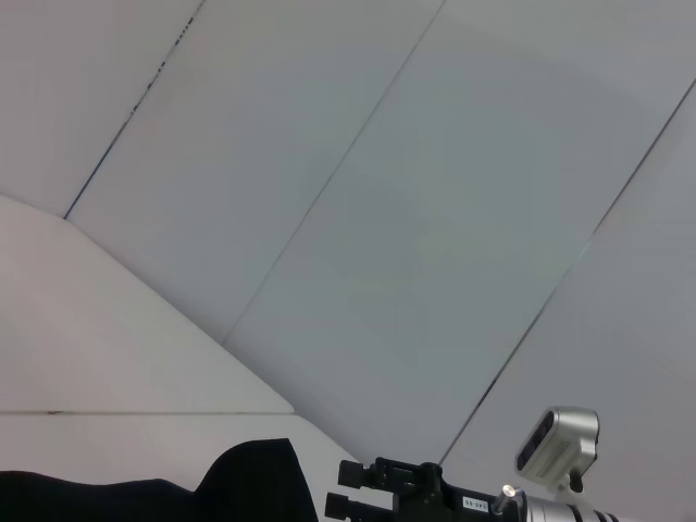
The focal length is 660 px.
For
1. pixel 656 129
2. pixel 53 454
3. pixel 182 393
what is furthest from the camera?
pixel 656 129

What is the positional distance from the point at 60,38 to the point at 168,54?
196 mm

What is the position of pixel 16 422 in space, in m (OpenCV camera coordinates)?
(-0.235, 0.115, 0.487)

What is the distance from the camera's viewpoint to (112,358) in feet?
2.352

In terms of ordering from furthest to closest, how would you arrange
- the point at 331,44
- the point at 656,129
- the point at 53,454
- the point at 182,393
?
1. the point at 331,44
2. the point at 656,129
3. the point at 182,393
4. the point at 53,454

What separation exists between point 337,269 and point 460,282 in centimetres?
18.8

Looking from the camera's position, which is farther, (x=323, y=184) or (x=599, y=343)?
(x=323, y=184)

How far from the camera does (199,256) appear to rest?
3.572 feet

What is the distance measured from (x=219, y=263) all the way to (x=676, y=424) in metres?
0.689

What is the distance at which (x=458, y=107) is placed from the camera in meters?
0.986

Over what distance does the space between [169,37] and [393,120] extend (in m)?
0.434

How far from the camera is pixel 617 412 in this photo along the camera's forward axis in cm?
83.8

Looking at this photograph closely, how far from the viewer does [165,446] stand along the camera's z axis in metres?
0.598

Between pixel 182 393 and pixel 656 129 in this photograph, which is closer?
pixel 182 393

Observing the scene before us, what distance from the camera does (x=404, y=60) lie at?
40.44 inches

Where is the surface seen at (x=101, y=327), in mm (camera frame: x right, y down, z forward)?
(-280, 74, 783)

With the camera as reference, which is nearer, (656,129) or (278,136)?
(656,129)

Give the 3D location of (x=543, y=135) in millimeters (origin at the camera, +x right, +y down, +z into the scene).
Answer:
(284, -183, 937)

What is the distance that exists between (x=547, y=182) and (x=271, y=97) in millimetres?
465

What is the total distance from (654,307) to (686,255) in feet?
0.257

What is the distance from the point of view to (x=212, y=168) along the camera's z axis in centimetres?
110.7

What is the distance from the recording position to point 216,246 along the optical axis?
1.081 m

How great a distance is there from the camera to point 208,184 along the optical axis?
1.105 meters
